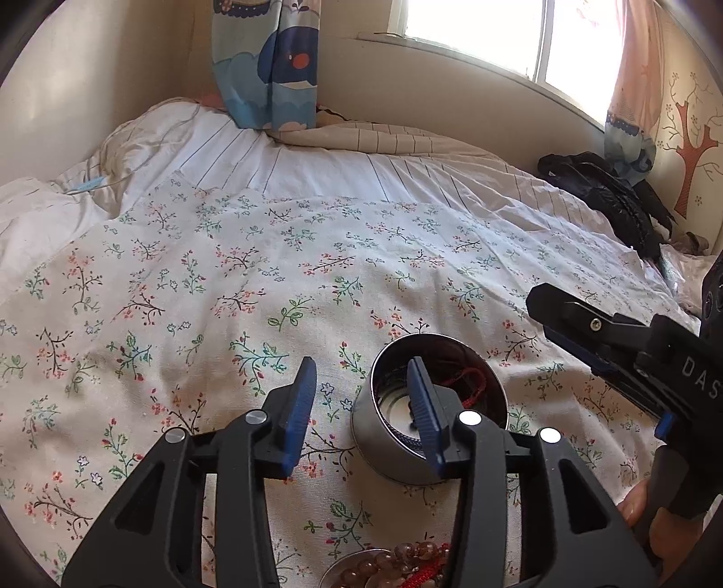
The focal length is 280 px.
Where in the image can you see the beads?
(406, 555)

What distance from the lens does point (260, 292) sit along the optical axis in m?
0.240

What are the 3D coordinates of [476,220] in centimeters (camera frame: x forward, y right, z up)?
(50.0, 23.1, 14.6)

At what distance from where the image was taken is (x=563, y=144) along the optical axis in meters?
0.839

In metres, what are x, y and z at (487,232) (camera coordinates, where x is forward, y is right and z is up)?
(0.427, 0.216, 0.105)

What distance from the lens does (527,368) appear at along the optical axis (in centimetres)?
21.4

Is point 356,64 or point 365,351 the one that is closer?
point 365,351

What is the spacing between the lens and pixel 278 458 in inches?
2.58

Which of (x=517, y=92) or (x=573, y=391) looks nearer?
(x=573, y=391)

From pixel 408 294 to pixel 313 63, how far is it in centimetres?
80.9

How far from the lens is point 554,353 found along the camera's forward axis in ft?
0.723

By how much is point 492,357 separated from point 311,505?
0.670 feet

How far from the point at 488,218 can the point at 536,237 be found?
11.2 cm

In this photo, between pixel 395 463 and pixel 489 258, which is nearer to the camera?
pixel 395 463

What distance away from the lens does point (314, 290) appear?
254 millimetres

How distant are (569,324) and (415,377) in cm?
7.3

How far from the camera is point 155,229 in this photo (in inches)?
13.04

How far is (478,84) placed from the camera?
29.45 inches
